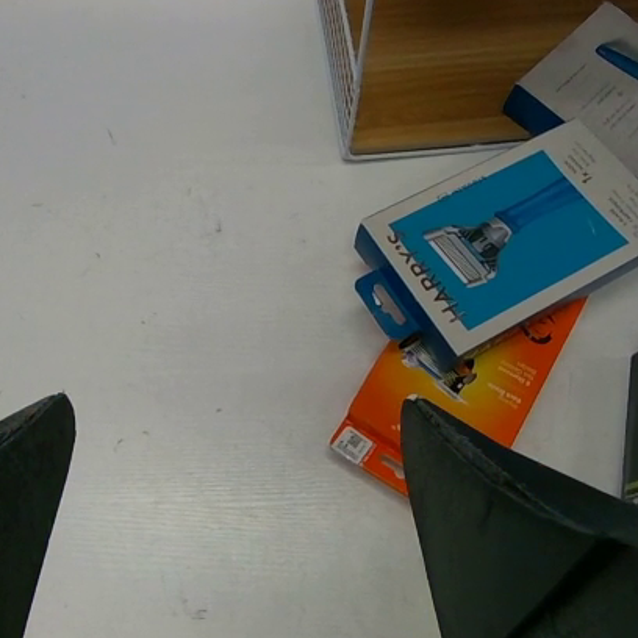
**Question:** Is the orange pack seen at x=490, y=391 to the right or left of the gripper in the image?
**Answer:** Right.

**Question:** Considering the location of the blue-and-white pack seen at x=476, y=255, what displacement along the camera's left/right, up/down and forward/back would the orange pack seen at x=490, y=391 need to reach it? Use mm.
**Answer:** 9 millimetres to the left, then 89 millimetres up, then 0 millimetres back.

